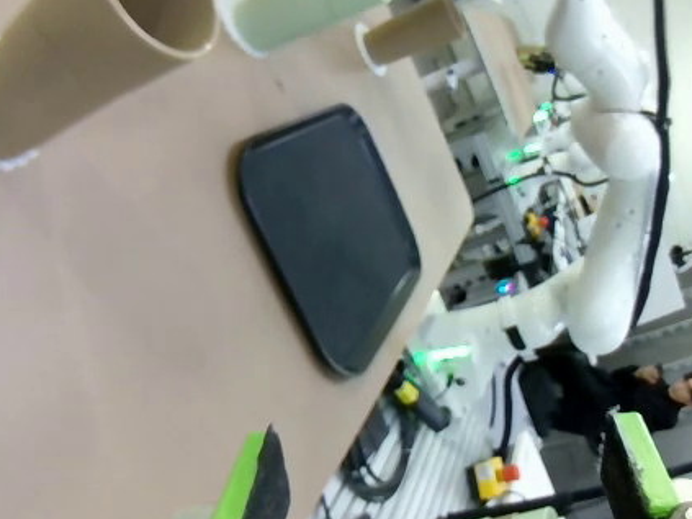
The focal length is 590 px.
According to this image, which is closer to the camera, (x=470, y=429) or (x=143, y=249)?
(x=143, y=249)

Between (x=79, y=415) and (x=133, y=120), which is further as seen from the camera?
(x=133, y=120)

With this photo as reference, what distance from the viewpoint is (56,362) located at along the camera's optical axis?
1.076 feet

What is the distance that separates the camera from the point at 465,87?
2.728 m

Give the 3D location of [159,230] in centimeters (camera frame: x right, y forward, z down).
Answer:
(-14.2, 43.9, -2.1)

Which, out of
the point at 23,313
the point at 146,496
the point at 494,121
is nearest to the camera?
the point at 23,313

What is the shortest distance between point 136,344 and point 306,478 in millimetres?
205

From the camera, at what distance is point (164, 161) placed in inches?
18.23

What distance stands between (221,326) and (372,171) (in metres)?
0.405

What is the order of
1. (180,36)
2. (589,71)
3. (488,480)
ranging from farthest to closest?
(488,480), (589,71), (180,36)

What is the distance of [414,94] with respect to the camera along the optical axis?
1.103 m

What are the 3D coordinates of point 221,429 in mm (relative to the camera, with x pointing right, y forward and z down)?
(-95, 434, 129)

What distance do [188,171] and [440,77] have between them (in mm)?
2319

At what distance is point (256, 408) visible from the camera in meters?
0.474

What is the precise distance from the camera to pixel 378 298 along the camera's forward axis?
71.7cm

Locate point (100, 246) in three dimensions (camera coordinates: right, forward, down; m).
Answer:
(-0.168, 0.384, -0.008)

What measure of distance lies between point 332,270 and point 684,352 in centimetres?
443.4

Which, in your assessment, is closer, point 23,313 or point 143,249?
point 23,313

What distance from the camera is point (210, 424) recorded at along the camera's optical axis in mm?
426

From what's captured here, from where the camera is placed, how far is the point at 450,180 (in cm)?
113.4

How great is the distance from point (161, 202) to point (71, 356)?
0.153 meters

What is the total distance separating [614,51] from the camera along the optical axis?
2.222 ft

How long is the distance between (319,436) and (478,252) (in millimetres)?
2556
